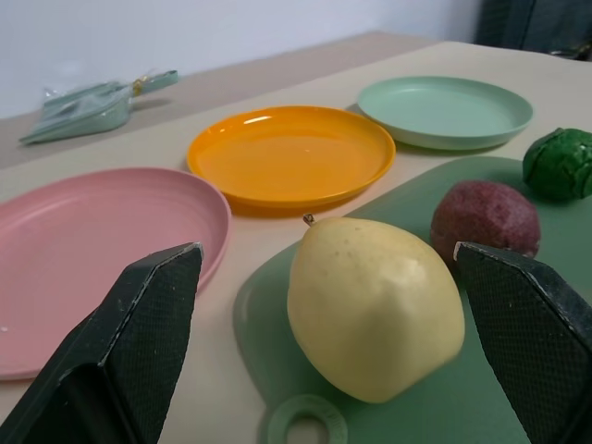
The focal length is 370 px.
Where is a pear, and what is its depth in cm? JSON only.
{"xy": [376, 309], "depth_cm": 13.5}
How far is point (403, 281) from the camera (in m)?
0.138
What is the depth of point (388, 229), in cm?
16.1
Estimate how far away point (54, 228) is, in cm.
28.5
